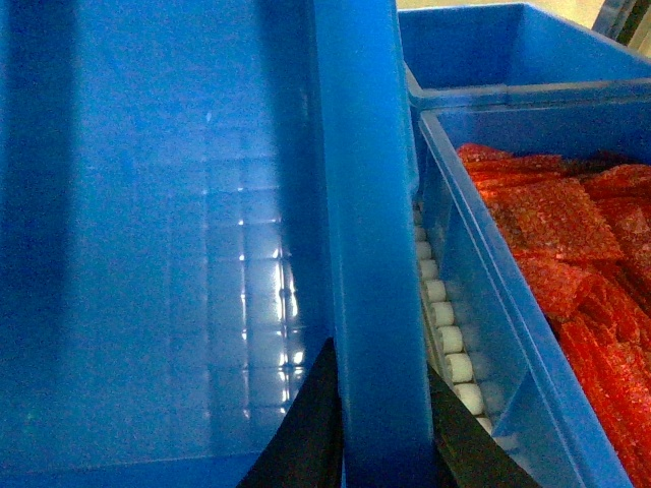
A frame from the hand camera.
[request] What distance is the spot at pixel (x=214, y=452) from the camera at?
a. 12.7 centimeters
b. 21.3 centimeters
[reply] b
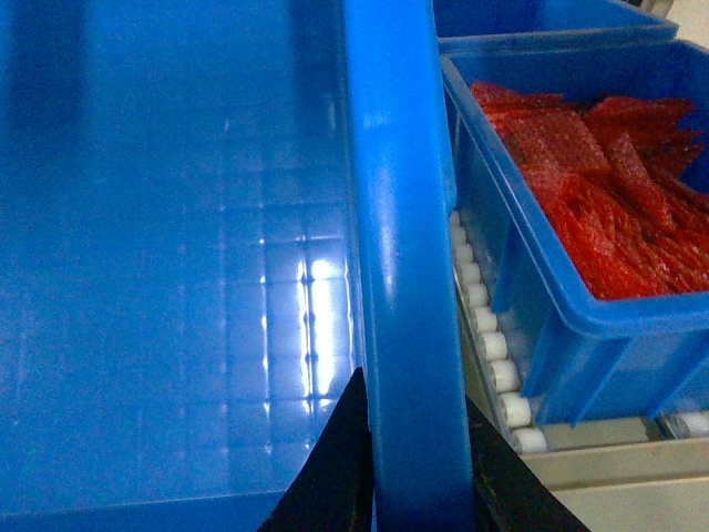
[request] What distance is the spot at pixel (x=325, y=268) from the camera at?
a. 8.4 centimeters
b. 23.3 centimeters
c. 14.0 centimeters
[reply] b
